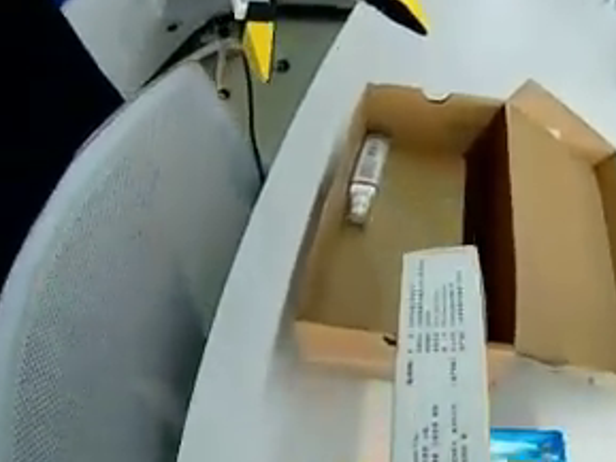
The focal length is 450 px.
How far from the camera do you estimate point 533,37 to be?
72.6cm

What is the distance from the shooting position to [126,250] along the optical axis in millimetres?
394

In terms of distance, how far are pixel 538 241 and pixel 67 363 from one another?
0.395 meters

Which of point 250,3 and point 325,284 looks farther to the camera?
point 325,284

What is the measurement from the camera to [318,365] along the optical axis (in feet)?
1.238

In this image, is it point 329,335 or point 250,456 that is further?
point 250,456

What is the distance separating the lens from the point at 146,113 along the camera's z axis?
1.317 ft

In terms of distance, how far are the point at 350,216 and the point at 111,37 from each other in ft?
5.767

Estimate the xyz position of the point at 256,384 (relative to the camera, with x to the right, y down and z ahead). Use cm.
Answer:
(-4.9, 12.9, 37.3)

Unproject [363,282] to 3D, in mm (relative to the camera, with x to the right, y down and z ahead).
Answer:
(52, 48, 419)

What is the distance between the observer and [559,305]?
0.310m

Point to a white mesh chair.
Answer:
(99, 350)

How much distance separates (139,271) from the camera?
40.6 cm

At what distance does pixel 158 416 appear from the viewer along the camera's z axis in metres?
0.372

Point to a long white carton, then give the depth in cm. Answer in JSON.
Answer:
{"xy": [442, 392], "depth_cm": 12.0}

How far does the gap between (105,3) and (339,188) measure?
5.633 feet

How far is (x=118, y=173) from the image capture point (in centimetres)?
38.4

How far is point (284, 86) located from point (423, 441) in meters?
2.004

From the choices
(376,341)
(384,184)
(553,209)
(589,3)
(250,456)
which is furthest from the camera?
(589,3)
